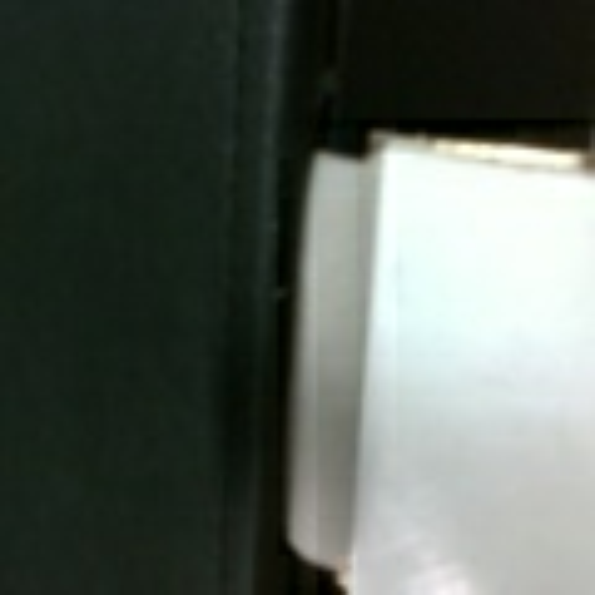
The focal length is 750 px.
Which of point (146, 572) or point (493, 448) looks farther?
point (146, 572)

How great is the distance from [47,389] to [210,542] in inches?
2.19

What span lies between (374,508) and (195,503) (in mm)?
30

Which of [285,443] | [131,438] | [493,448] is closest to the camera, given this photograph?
[493,448]

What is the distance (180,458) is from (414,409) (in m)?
0.039

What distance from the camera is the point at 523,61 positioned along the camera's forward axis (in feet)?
0.258

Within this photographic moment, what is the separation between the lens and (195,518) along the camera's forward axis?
0.089 m

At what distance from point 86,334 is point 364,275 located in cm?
5.8

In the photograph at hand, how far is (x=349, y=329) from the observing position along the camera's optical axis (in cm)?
6.8

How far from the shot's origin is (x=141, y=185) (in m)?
0.087

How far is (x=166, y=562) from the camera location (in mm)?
97

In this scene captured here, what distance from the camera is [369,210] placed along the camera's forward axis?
6.4cm

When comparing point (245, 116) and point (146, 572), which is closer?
point (245, 116)

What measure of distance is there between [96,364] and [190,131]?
45 mm

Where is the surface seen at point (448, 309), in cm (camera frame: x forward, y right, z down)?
(5.6, 0.9, -0.1)

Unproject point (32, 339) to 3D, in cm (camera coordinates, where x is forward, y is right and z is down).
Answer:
(13.1, -5.0, 0.3)

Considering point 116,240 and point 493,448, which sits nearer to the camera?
point 493,448

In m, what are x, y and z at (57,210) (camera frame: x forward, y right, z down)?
(0.112, -0.039, -0.016)

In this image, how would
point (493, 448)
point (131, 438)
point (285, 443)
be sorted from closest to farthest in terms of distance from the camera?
point (493, 448) → point (285, 443) → point (131, 438)

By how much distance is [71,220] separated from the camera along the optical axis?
10.8 cm

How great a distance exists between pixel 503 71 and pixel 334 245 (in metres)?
0.027

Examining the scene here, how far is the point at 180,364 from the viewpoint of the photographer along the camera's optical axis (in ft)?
0.281

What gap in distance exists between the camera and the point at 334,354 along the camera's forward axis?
70mm
